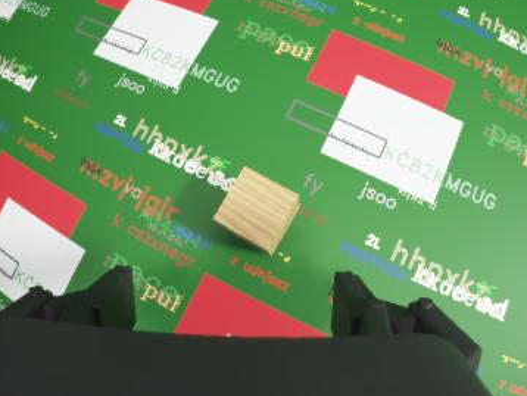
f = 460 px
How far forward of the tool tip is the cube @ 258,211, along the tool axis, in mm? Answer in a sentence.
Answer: Only counting the approach direction, the cube @ 258,211 is forward of the fingertip plane by 106 mm.
